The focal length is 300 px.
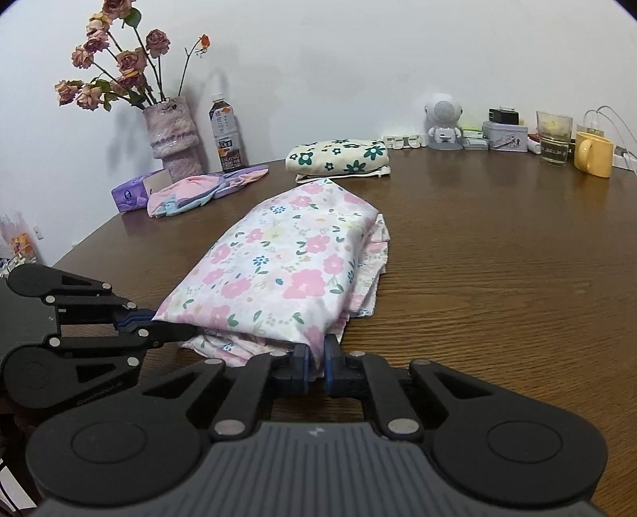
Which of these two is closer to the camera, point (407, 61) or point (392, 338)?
point (392, 338)

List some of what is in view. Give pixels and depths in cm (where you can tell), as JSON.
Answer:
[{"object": "brown wooden worktop", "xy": [498, 278], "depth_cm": 20.9}, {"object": "folded pink floral garment", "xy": [287, 271], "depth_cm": 16.4}, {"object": "yellow mug", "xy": [593, 159]}, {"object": "oolong tea bottle", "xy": [226, 135], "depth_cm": 67.4}, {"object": "glass", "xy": [553, 137]}, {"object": "pink-and-purple garment", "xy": [199, 190], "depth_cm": 52.4}]

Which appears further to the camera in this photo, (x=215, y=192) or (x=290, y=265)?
(x=215, y=192)

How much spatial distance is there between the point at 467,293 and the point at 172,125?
75.4 centimetres

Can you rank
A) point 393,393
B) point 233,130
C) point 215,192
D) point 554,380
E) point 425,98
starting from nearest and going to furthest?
1. point 393,393
2. point 554,380
3. point 215,192
4. point 425,98
5. point 233,130

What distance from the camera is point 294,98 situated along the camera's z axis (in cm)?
66.2

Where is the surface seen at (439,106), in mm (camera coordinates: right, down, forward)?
(267, -358, 548)

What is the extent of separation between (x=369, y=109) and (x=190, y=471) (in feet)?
2.48

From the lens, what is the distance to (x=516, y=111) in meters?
0.55

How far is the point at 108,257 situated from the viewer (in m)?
0.41

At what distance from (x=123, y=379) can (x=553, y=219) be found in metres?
0.43

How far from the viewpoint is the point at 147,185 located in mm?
589

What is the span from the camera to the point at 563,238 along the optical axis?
23.4cm

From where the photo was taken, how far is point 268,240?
0.621 feet

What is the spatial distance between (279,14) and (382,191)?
1.868 ft

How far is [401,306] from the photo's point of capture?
0.21 metres

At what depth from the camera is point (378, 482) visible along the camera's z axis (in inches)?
1.61

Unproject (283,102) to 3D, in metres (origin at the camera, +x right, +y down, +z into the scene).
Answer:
(-0.088, -0.423, 0.671)
